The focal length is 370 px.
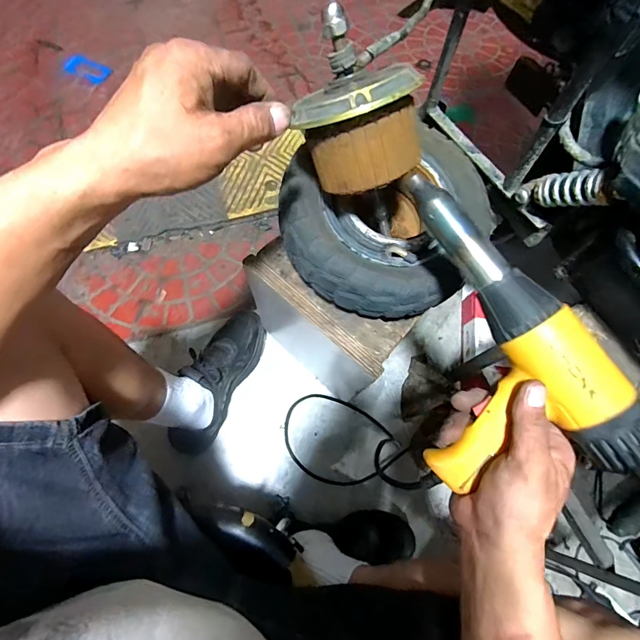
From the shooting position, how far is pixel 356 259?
388 mm

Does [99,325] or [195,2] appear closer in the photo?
[99,325]

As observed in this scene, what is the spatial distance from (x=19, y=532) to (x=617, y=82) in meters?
0.668

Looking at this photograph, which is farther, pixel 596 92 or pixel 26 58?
pixel 26 58

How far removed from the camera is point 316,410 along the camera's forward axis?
0.741m

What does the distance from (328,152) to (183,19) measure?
1313 mm

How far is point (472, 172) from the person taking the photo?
1.459 feet

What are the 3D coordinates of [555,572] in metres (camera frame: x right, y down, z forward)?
(0.429, 0.460, 0.682)

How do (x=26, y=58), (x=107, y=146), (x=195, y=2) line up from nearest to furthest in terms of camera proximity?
(x=107, y=146) → (x=26, y=58) → (x=195, y=2)

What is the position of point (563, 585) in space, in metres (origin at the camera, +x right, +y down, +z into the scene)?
(0.437, 0.475, 0.672)

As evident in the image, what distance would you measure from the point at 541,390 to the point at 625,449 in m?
0.067

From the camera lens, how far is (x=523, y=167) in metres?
0.428

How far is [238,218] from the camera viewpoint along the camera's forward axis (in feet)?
2.985

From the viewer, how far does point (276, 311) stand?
2.532ft

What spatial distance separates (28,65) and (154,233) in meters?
0.827

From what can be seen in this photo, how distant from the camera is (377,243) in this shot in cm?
40.7

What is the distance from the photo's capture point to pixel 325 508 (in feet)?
2.286

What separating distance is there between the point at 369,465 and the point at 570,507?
315mm

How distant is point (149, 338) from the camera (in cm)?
78.2

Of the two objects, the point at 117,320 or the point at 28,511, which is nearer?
the point at 28,511

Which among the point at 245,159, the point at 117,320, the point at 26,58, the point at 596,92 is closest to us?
the point at 596,92

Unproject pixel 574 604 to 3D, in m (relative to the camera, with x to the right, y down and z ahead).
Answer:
(0.258, 0.288, 0.380)

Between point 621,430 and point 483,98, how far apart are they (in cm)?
108.7
